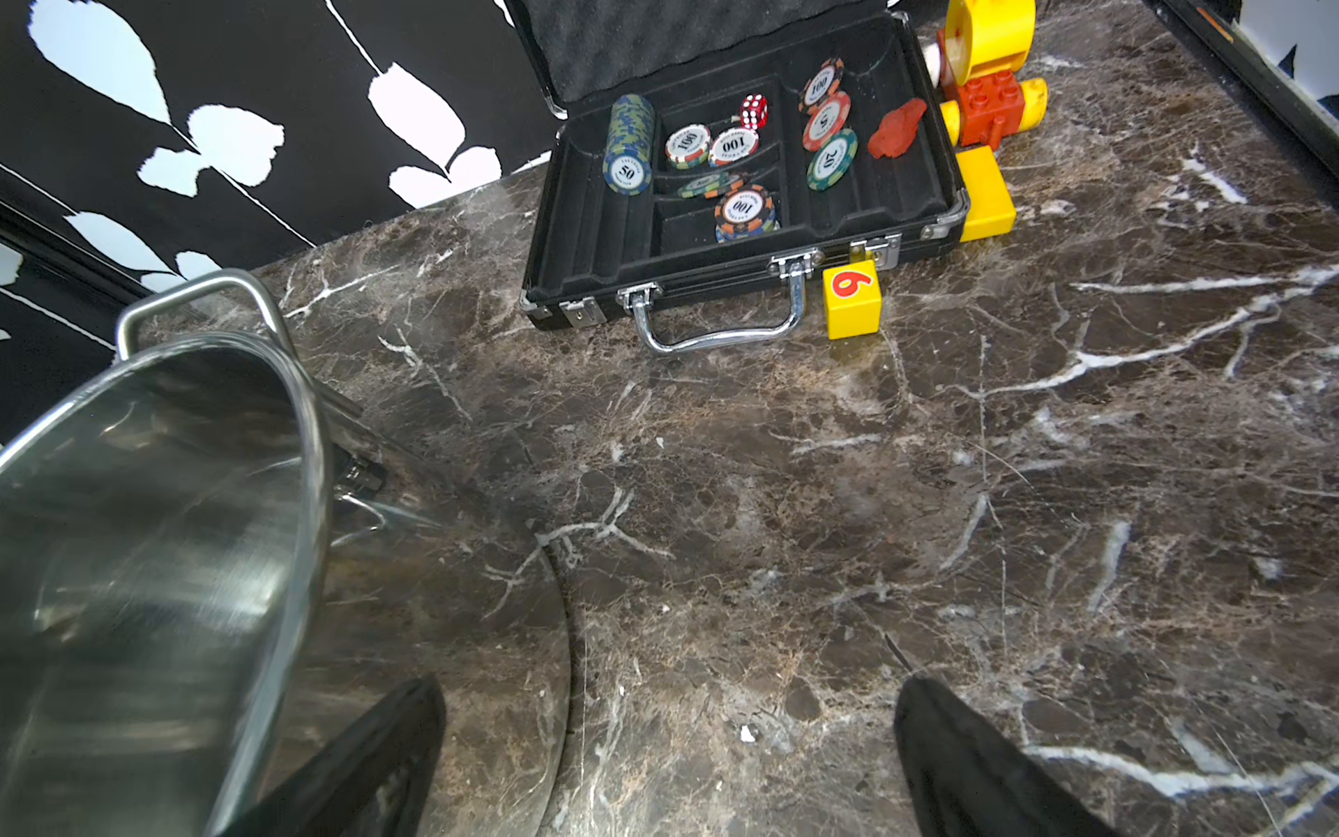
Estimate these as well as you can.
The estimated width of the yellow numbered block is 2.9 cm.
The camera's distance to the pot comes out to 24.1 cm.
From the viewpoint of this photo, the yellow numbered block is 25.4 cm away.
